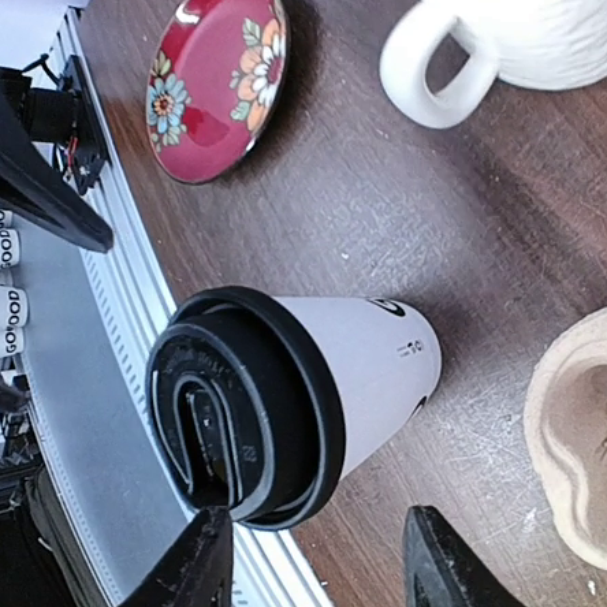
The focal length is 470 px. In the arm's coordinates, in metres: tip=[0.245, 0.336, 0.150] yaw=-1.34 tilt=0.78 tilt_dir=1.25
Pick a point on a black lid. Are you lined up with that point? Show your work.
Black lid: at (246, 413)
Spot straight below the gripper: (508, 390)
Gap right in the picture ≈ -0.041 m
Gap up in the picture ≈ 0.016 m, after correcting for the viewing angle (in raw pixels, the point is below the landing spot)
Picture right, in the arm's axes = (cos(yaw), sin(yaw)) = (cos(-1.34), sin(-1.34)) = (0.229, -0.973)
Picture up, in the arm's axes = (-sin(yaw), cos(yaw)) = (0.973, 0.229)
Move = gap right · picture right + gap up · picture up = -0.041 · (0.229, -0.973) + 0.016 · (0.973, 0.229) = (0.006, 0.044) m
Goal = tip + move = (0.245, 0.336) + (0.006, 0.044) = (0.251, 0.380) m
Length of the move = √(0.006² + 0.044²) = 0.044 m
Lined up (within 0.02 m)? 0.044 ≥ 0.02, so no
